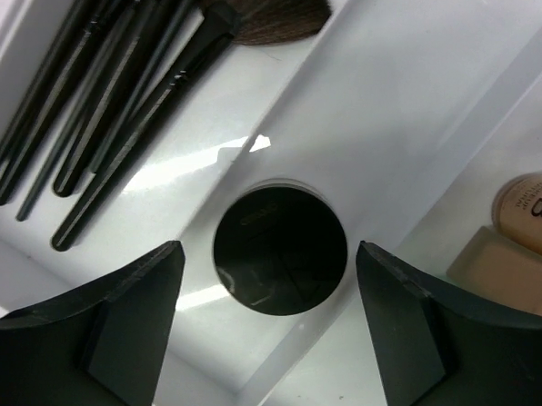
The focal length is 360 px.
Prompt: which is nearer, point (506, 357) or point (516, 138)
Return JSON.
Response: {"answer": "point (506, 357)"}

Prompt: the depth at point (132, 211) in m? Return JSON.
Response: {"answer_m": 0.189}

Prompt: Point (478, 341) and point (491, 263): which is further from the camera? Return JSON.
Response: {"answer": "point (491, 263)"}

Prompt: Depth of point (476, 298) from the viewer in m? Return JSON.
Response: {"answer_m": 0.085}

Prompt: Camera-to-point (355, 142) range in m? Return JSON.
Response: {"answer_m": 0.177}

Prompt: In three-dimensional space, how far apart are point (476, 298) and point (132, 211) in m? Return JSON.
Response: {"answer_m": 0.161}

